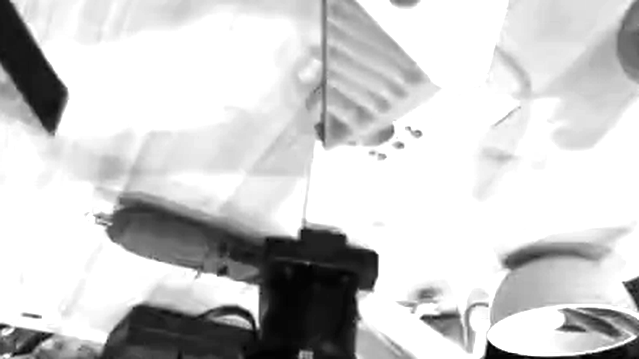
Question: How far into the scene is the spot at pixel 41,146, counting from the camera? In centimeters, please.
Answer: 49.6 centimetres

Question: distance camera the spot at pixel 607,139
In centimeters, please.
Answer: 45.2 centimetres

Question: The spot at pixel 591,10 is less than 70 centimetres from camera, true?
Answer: Yes

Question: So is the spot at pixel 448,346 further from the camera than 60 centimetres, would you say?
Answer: No

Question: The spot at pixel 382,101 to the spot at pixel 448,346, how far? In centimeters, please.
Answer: 19.6 centimetres

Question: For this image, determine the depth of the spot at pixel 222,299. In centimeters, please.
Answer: 76.1 centimetres

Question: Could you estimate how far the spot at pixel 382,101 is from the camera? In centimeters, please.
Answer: 16.5 centimetres

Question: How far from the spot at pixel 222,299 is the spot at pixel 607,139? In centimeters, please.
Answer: 49.9 centimetres

